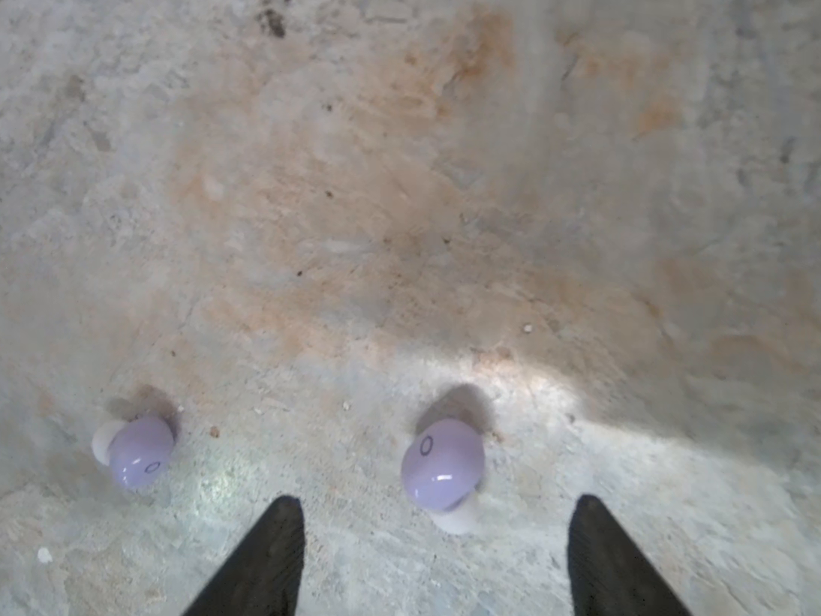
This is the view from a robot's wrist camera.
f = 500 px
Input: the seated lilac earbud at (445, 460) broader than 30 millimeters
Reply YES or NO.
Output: NO.
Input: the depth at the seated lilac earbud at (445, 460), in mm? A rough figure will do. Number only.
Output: 115
